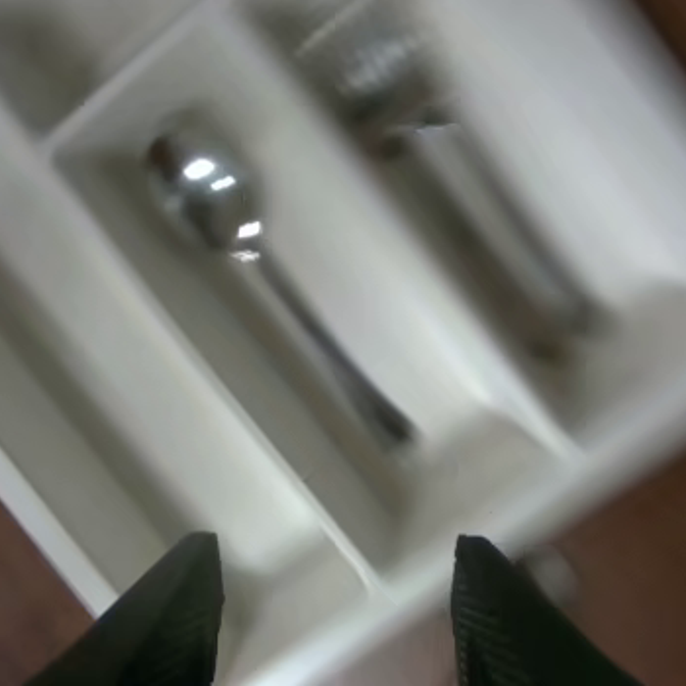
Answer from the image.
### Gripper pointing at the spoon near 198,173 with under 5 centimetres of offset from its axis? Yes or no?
no

